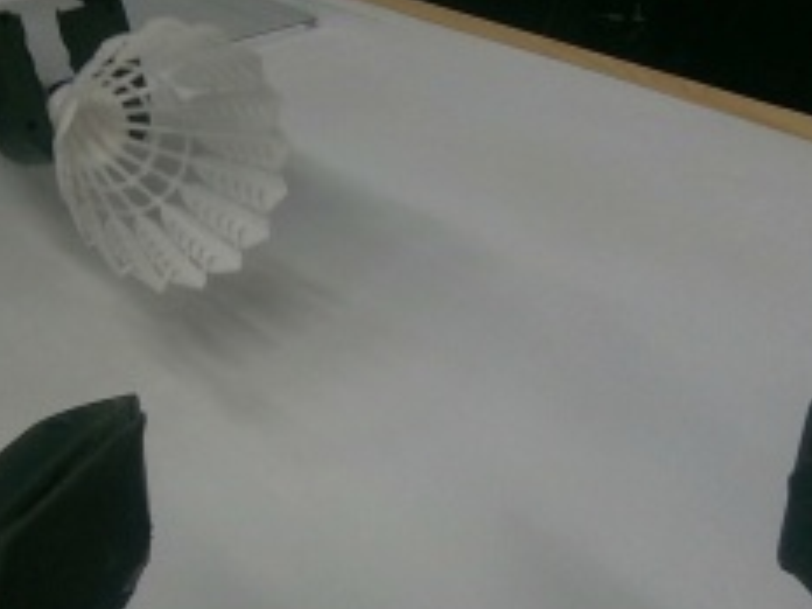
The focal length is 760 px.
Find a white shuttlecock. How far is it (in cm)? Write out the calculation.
Pixel: (169, 141)
Edge pixels: (66, 203), (277, 107)
Size in the image = √((277 − 66)² + (203 − 107)²) = 232 px
Actual size ≈ 6.2 cm
Distance = focal length × actual size / size in the image = 760 × 6.2 / 232 = 20.3 cm
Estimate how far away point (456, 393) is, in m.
0.231
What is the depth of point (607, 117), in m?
0.394
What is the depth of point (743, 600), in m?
0.180
